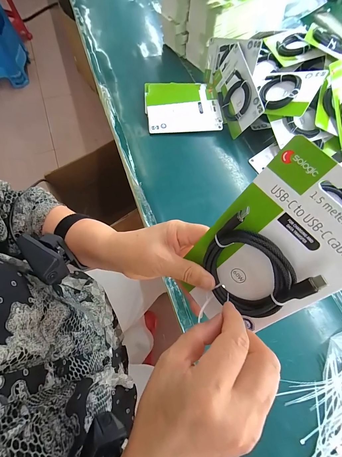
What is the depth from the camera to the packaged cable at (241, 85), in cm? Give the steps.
Opposite edges: (238, 43), (233, 139)
Physical size across the line of sight ≈ 22.5 cm
Size in the image = √((238 - 233)² + (139 - 43)²) = 96 px
Focal length ≈ 230 px
Distance from the camera = focal length · physical size / size in the image = 230 · 22.5 / 96 = 53.9 cm
